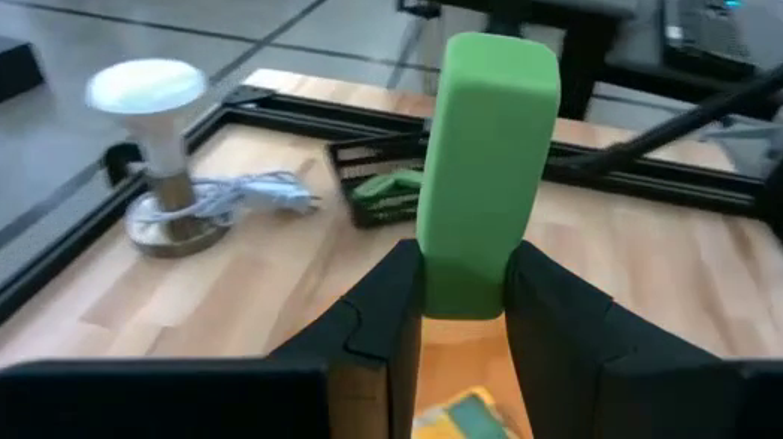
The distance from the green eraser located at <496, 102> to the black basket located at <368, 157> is 51.5 centimetres.
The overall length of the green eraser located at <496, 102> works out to 6.0 centimetres.
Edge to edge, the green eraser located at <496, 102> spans 2.2 centimetres.
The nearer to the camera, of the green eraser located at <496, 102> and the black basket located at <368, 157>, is the green eraser.
